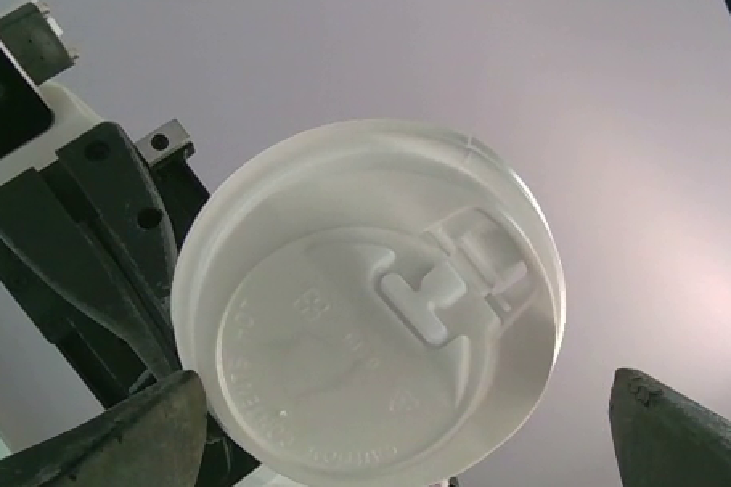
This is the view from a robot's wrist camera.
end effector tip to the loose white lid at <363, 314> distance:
0.02 meters
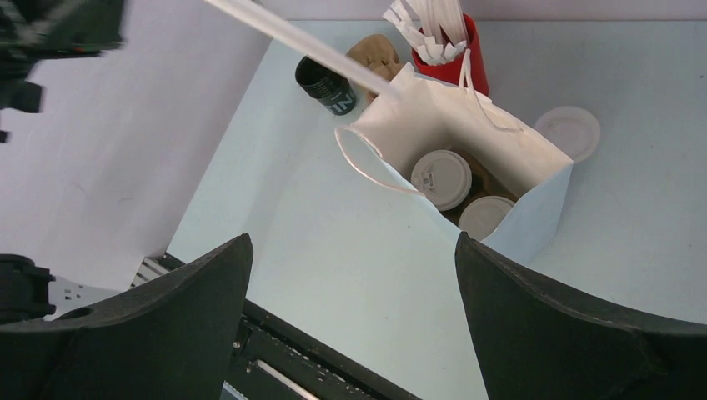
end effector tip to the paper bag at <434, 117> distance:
0.40 meters
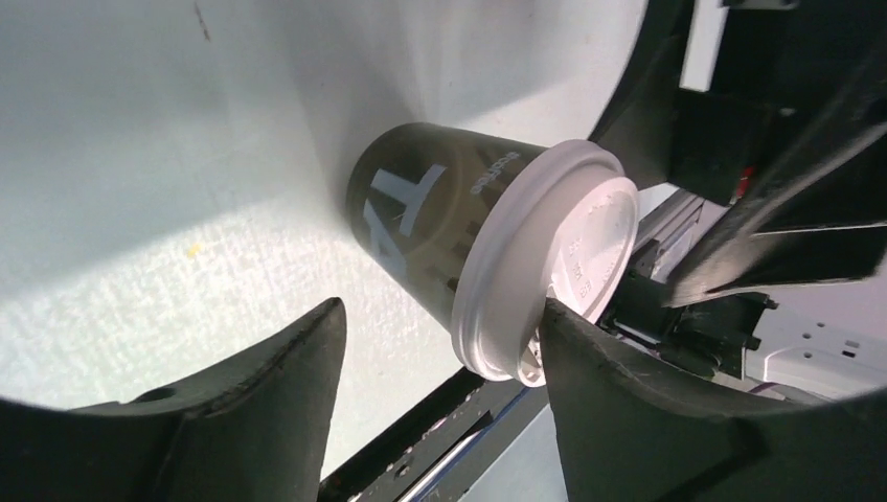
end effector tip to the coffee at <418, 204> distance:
0.04 meters
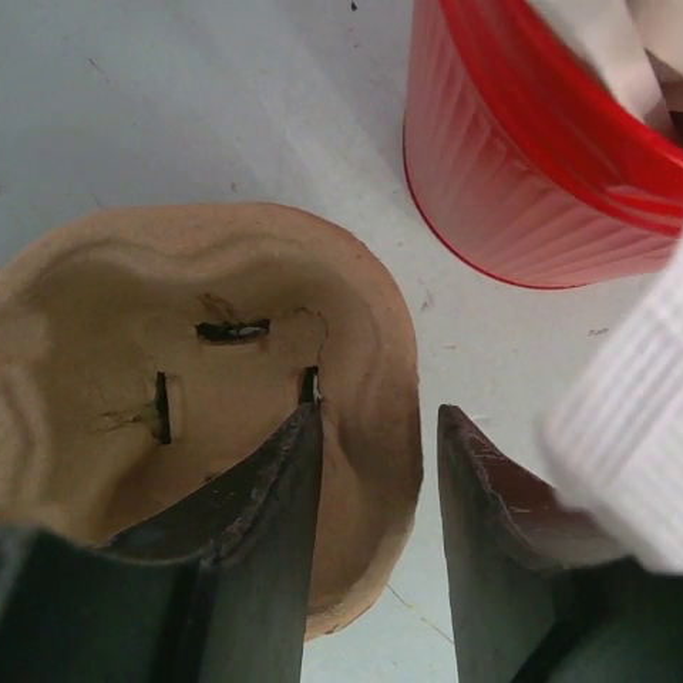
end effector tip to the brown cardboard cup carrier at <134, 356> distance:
0.08 meters
